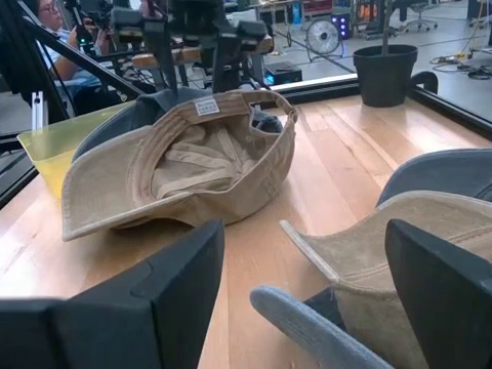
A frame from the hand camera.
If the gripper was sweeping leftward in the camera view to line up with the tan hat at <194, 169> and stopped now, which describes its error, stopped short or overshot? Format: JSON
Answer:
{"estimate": "stopped short"}
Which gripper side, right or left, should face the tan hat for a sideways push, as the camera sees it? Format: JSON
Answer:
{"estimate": "left"}
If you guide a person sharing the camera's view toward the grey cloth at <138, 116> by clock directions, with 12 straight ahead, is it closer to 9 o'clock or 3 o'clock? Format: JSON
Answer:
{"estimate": "9 o'clock"}
